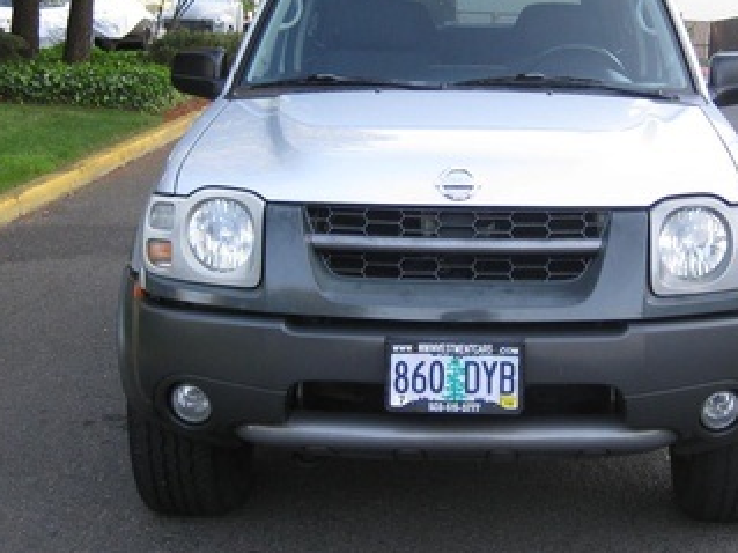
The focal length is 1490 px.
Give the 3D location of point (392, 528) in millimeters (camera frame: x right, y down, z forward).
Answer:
(74, 784, 4671)

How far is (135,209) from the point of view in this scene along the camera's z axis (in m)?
11.5

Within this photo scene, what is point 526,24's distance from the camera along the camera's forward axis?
5489 mm

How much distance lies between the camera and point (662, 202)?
4.00 m

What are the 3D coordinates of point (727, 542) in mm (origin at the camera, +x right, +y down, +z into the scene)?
(1094, 814, 4502)

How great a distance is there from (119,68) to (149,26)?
1387 cm

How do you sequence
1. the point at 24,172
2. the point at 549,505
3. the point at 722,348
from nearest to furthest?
the point at 722,348 < the point at 549,505 < the point at 24,172

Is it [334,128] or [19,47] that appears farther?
[19,47]

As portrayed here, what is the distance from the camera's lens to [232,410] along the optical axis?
160 inches

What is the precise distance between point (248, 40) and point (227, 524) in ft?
6.07

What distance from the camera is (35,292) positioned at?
837 centimetres

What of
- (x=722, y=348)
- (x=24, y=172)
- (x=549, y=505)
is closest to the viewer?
(x=722, y=348)

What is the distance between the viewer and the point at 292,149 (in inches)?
170

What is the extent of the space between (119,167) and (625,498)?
32.1 feet

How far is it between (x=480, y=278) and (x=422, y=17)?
1781 mm

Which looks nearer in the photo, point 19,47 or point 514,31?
point 514,31

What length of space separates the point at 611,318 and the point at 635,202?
324 mm

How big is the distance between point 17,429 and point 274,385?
6.93ft

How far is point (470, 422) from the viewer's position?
13.0 feet

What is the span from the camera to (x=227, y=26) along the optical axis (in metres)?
32.9

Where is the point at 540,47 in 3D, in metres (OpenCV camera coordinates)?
(0.63, -0.84, 5.41)

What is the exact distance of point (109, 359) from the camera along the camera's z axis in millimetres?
6833

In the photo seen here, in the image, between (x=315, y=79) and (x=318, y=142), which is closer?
(x=318, y=142)
